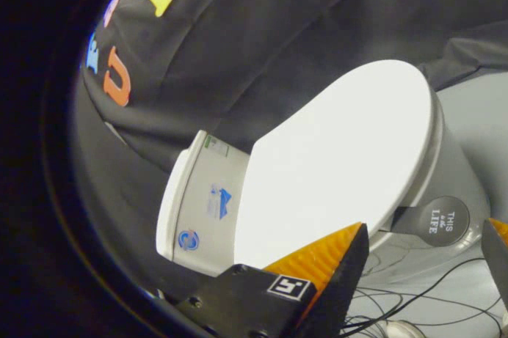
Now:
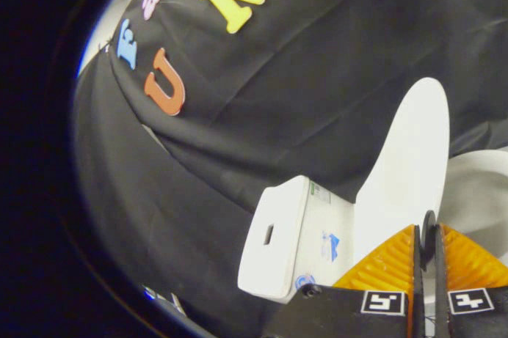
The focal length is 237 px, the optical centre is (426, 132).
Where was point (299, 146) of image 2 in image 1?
[229, 112]
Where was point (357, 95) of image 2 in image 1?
[275, 50]
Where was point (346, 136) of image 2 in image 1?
[272, 95]
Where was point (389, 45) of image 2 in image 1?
out of view
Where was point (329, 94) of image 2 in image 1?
[250, 53]
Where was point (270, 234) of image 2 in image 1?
[173, 188]
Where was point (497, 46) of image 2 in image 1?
out of view
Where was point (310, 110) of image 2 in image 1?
[235, 73]
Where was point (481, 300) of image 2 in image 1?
on the gripper
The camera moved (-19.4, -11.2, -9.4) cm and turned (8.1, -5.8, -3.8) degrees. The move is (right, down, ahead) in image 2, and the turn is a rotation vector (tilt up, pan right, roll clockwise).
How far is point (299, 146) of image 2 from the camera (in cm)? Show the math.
Same point in image 1: (229, 112)
Lens distortion: too large to triangulate
Estimated depth ≈ 97.7 cm
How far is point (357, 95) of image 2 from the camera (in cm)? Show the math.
Same point in image 1: (275, 50)
Lens distortion: too large to triangulate
Estimated depth ≈ 88.4 cm
